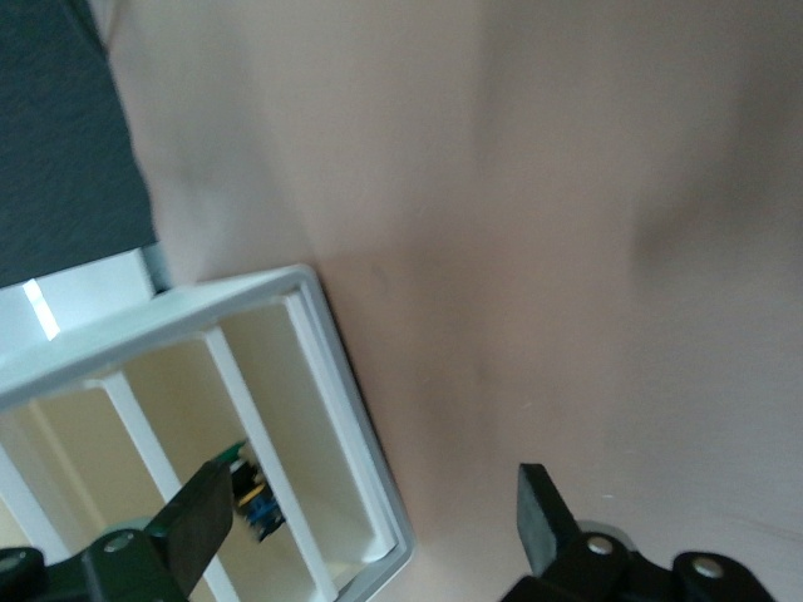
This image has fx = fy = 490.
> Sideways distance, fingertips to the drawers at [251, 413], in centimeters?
Left by 10.2 cm.
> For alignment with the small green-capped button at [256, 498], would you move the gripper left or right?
Left.
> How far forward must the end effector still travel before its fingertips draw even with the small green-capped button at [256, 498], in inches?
Approximately 8.8 in.
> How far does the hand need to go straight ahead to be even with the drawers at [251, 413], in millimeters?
Approximately 187 mm.
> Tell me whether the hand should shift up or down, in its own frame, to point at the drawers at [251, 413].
Down.
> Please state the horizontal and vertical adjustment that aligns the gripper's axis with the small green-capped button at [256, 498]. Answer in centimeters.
Left by 11.2 cm, then down by 11.5 cm.
